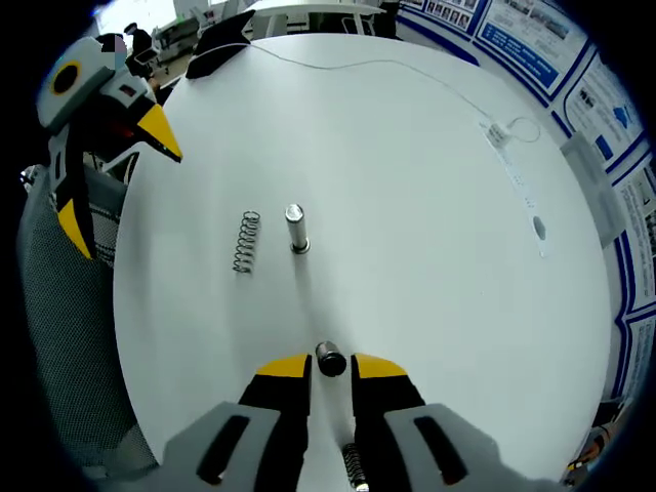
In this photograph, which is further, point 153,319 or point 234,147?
point 234,147

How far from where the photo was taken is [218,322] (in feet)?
0.52

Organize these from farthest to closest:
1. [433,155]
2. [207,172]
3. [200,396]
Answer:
[433,155] > [207,172] > [200,396]

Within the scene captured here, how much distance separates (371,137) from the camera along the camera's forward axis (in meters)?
0.23

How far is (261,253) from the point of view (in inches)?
7.01

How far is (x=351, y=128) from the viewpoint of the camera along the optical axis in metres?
0.23

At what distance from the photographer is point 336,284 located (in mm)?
176

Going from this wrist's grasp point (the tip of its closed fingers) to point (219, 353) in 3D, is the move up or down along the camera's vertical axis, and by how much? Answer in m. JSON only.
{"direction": "down", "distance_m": 0.022}

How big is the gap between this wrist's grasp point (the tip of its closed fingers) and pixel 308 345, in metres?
0.04

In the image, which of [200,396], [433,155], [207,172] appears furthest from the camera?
[433,155]

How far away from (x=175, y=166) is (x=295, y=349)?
251 millimetres

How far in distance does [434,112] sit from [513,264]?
10.16 inches

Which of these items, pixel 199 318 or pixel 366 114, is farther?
pixel 366 114

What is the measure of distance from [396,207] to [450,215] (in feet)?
0.21

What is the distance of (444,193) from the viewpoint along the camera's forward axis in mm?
214

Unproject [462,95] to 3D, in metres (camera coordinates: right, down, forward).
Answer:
(0.284, -0.343, 0.310)

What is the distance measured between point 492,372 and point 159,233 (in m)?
0.39

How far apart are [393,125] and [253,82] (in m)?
0.24

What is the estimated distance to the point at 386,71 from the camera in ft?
0.99

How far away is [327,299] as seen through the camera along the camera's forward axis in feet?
0.56

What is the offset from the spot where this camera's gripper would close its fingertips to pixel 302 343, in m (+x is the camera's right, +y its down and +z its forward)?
(-0.027, 0.009, 0.033)

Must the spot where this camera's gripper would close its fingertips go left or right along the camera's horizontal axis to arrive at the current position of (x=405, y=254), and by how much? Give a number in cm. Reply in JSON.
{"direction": "right", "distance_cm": 6.2}

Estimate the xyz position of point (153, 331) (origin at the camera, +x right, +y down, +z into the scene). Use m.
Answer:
(-0.173, 0.076, 0.146)

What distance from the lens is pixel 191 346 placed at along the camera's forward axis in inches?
5.82

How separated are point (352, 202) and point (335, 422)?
0.20m

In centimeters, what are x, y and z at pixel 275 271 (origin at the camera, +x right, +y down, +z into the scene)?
(-4.7, 1.5, 17.5)

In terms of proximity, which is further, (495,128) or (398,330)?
(495,128)
